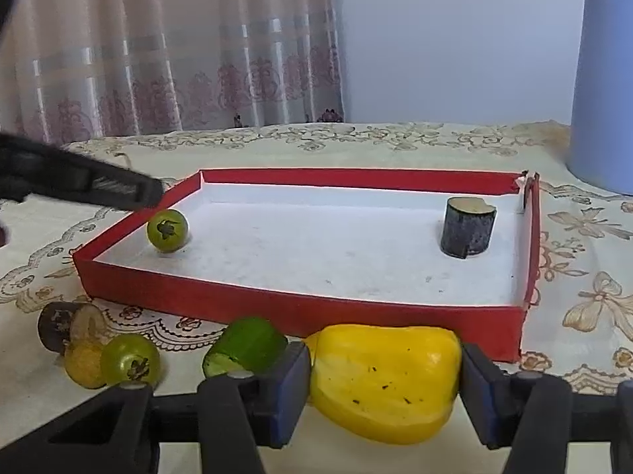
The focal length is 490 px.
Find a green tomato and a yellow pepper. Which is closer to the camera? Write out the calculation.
Green tomato: at (168, 229), depth: about 36.5 cm
Yellow pepper: at (385, 385), depth: about 12.7 cm
Comparison: 12.7 < 36.5
Closer: yellow pepper
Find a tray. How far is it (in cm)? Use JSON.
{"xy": [307, 250], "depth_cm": 36.9}
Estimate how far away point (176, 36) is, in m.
1.035
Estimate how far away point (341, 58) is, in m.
1.423
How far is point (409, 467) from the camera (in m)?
0.193
